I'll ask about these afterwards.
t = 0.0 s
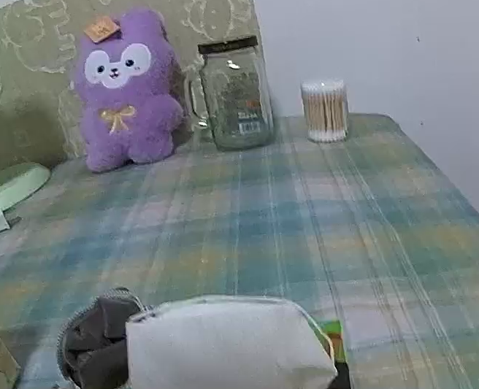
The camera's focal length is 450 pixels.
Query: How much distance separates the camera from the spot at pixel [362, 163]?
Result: 47.7cm
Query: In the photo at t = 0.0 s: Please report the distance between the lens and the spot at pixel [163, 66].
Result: 58.4cm
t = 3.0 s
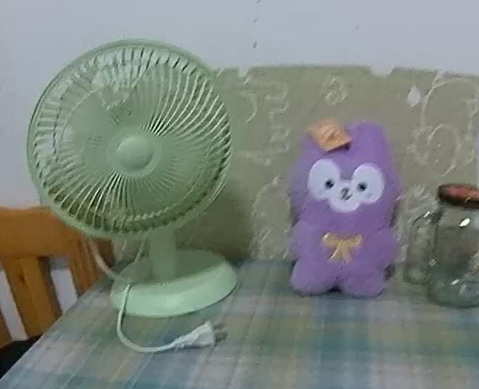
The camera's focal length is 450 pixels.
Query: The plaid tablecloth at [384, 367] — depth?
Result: 40.0cm
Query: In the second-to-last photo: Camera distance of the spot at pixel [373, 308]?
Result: 26.0cm
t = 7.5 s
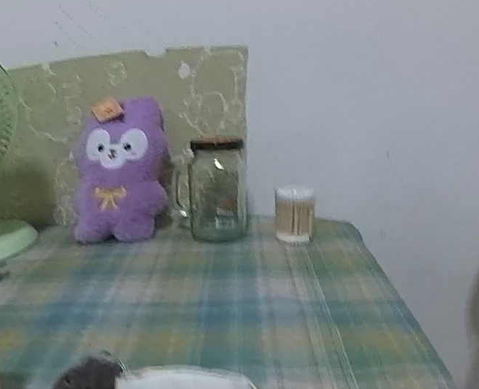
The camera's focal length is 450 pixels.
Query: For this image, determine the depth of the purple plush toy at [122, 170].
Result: 62.6cm
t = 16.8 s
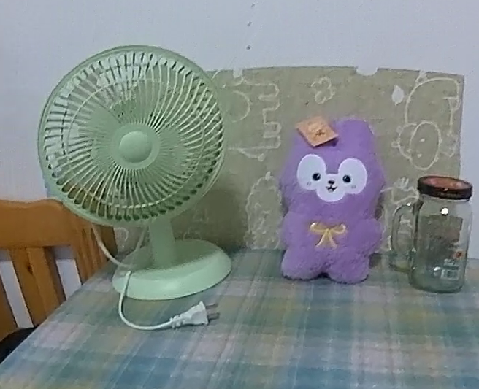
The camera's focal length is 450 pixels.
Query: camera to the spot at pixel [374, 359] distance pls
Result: 41.5cm
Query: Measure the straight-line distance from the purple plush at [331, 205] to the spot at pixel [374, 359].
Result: 21.6cm
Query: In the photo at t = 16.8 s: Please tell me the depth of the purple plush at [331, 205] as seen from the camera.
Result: 57.0cm
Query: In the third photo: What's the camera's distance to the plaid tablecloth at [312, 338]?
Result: 37.8cm
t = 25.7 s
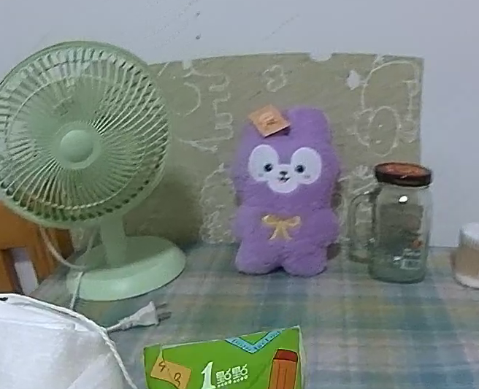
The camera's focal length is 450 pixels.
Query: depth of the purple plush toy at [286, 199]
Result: 55.7cm
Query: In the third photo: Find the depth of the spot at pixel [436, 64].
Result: 68.6cm
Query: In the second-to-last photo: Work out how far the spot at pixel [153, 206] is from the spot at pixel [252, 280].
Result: 18.0cm
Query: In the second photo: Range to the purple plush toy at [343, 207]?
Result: 53.0cm
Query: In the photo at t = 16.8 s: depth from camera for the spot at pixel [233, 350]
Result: 45.0cm
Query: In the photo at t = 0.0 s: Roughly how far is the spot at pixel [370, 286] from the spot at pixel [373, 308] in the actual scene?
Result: 2.2cm
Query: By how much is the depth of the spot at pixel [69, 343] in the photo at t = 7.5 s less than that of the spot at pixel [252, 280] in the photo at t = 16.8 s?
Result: 23.7cm
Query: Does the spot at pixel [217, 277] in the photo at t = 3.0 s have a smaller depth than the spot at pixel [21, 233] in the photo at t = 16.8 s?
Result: yes
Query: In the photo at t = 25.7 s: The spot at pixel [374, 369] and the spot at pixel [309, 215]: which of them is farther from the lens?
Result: the spot at pixel [309, 215]
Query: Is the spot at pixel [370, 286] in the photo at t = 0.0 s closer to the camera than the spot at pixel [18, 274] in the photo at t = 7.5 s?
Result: yes
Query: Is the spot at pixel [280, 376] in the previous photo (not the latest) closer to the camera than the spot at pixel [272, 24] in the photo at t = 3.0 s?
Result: yes
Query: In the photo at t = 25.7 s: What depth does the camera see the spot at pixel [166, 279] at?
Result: 58.5cm
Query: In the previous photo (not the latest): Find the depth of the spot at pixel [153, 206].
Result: 52.3cm
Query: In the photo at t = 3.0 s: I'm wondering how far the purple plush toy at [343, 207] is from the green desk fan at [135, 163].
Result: 24.7cm
